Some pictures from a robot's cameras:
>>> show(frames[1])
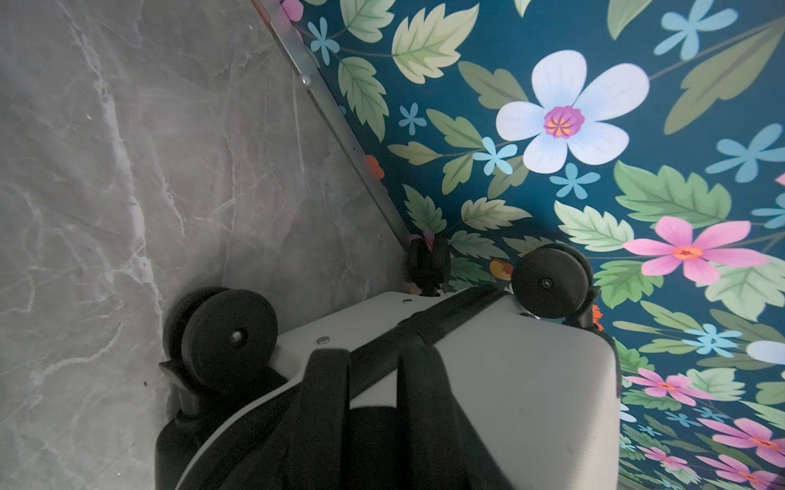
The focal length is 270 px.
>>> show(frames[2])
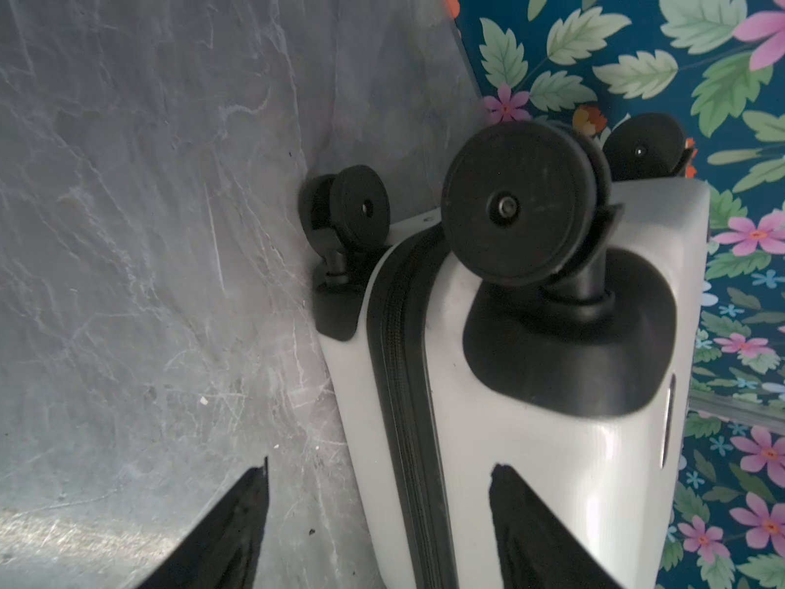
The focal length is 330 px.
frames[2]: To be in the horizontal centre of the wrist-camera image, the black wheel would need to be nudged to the left.
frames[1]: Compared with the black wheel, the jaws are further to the right in the image.
